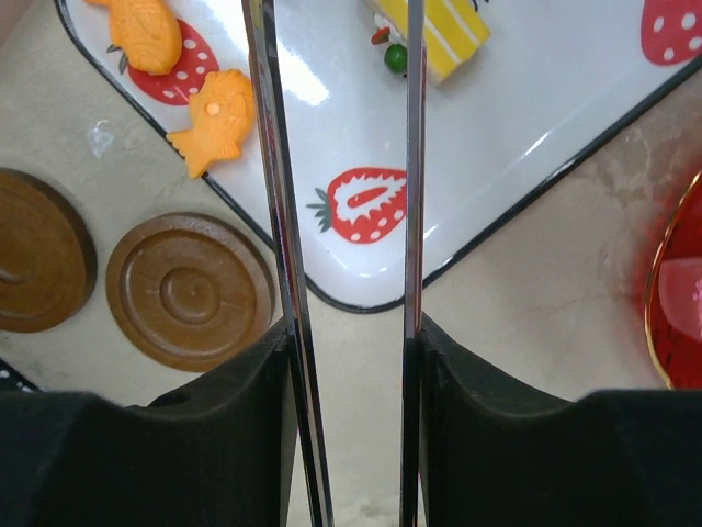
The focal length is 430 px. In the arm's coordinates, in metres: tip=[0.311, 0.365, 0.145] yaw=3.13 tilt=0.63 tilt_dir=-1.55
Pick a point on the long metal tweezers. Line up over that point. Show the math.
Long metal tweezers: pixel (313, 439)
Going straight down, the gripper lands at: (362, 241)
Offset right in the image ≈ -0.010 m
Offset up in the image ≈ -0.017 m
Image right, in the arm's axes = (cos(yaw), sin(yaw)) = (cos(3.13), sin(3.13)) = (-1.000, 0.012)
Image up, in the arm's axes = (-sin(yaw), cos(yaw)) = (-0.012, -1.000)
Move = offset right × image right + offset up × image up = -0.010 × (-1.000, 0.012) + (-0.017) × (-0.012, -1.000) = (0.010, 0.017) m
Goal = tip + move = (0.311, 0.365) + (0.010, 0.017) = (0.321, 0.382) m
Distance to move = √(0.010² + 0.017²) = 0.01972 m
Lined up already (within 0.02 m)? 0.01972 < 0.02, so yes
